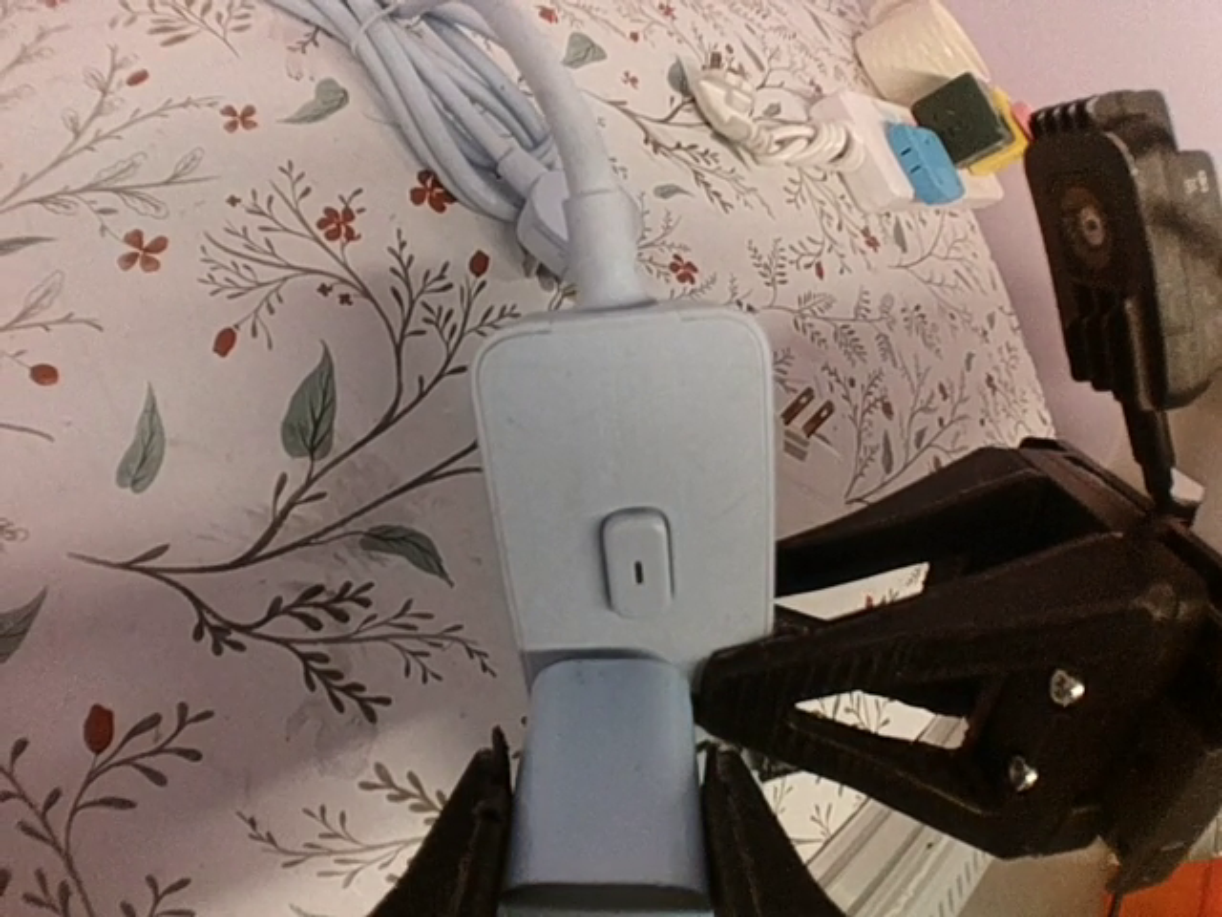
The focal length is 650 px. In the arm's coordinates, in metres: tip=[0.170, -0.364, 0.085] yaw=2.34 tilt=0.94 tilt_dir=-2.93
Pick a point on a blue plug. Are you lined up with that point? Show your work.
Blue plug: pixel (602, 765)
Spot straight below the gripper: (429, 725)
Offset right in the image ≈ -0.010 m, after correcting for the viewing angle (in raw pixels, the point is right of the landing spot)
Offset up in the image ≈ 0.005 m, after correcting for the viewing angle (in raw pixels, the point is below the landing spot)
Image right, in the arm's axes = (cos(yaw), sin(yaw)) = (cos(2.34), sin(2.34)) = (-0.696, 0.718)
Image up, in the arm's axes = (-sin(yaw), cos(yaw)) = (-0.718, -0.696)
Move = offset right × image right + offset up × image up = -0.010 × (-0.696, 0.718) + 0.005 × (-0.718, -0.696) = (0.003, -0.011) m
Target = tip + move = (0.170, -0.364) + (0.003, -0.011) = (0.173, -0.375) m
Distance to move = √(0.003² + (-0.011)²) = 0.011 m
Lined up (within 0.02 m)? 0.011 < 0.02, so yes
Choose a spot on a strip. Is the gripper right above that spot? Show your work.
Strip: pixel (621, 440)
Spot straight below the gripper: (429, 725)
Offset right in the image ≈ -0.010 m, after correcting for the viewing angle (in raw pixels, the point is right of the landing spot)
Offset up in the image ≈ 0.050 m
Image right, in the arm's axes = (cos(yaw), sin(yaw)) = (cos(2.34), sin(2.34)) = (-0.696, 0.718)
Image up, in the arm's axes = (-sin(yaw), cos(yaw)) = (-0.718, -0.696)
Move = offset right × image right + offset up × image up = -0.010 × (-0.696, 0.718) + 0.050 × (-0.718, -0.696) = (-0.029, -0.042) m
Target = tip + move = (0.170, -0.364) + (-0.029, -0.042) = (0.141, -0.406) m
Distance to move = √((-0.029)² + (-0.042)²) = 0.051 m
Lined up (within 0.02 m)? 0.051 ≥ 0.02, so no
